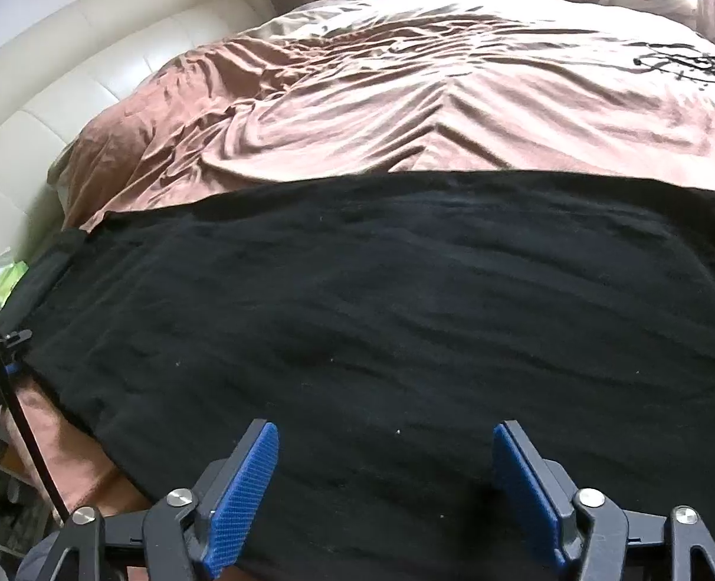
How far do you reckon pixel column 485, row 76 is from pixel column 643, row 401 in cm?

About 39.1 cm.

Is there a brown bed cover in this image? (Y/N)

Y.

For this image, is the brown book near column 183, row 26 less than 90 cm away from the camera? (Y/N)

Not in frame.

